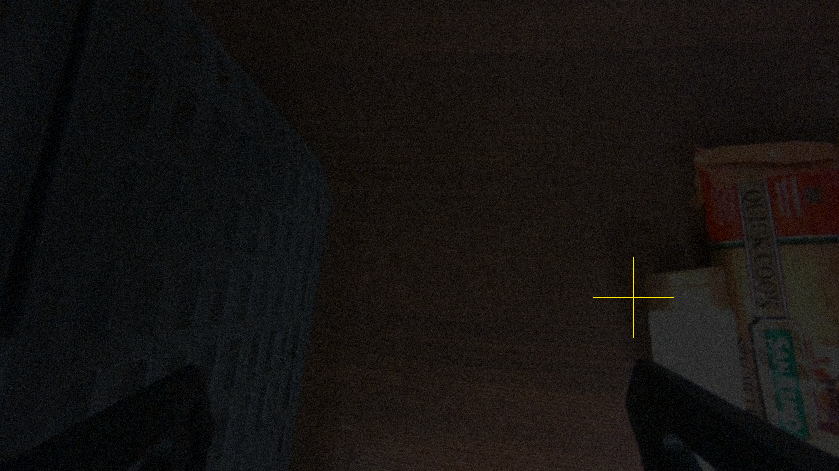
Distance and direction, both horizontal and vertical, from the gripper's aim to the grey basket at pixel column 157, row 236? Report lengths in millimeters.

101 mm to the left; 1 mm up

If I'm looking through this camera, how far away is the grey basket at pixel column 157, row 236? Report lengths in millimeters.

162 mm

